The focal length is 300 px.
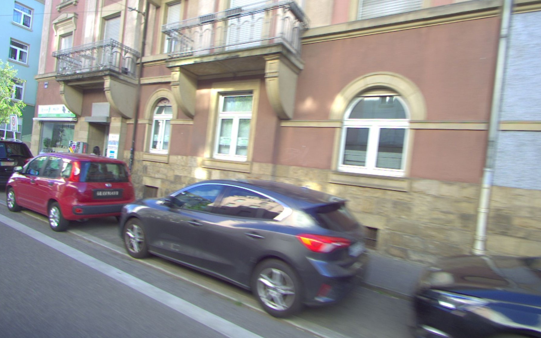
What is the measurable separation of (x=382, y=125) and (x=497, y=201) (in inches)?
103

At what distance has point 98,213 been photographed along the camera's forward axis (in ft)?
19.7

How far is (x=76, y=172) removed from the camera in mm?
5881

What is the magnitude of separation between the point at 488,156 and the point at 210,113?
274 inches

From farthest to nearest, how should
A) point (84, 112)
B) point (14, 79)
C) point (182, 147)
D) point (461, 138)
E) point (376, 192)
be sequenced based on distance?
point (14, 79) > point (84, 112) > point (182, 147) > point (376, 192) > point (461, 138)

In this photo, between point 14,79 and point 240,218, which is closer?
point 240,218

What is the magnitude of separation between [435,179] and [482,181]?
78 cm

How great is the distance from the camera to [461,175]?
5.81 metres

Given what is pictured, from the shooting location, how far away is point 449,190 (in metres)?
5.87

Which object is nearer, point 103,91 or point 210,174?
point 210,174

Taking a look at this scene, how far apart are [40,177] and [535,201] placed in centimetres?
974

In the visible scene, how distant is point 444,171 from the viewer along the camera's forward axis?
19.7 ft

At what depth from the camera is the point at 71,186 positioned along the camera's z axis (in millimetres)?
5763

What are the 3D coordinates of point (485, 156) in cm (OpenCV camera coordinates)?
(410, -23, 572)

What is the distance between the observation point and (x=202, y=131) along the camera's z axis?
9133 mm

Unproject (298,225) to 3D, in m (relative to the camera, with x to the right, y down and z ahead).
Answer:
(0.31, 0.63, 3.38)

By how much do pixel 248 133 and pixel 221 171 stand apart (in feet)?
4.43

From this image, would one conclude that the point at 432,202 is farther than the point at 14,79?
No

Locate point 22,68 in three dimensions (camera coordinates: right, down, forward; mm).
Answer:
(-22743, -8883, 27269)

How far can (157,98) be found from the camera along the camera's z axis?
10727 mm

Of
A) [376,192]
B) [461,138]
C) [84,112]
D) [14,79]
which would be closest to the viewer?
[461,138]

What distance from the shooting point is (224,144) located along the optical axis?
904cm

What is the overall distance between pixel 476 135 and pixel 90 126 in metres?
13.6
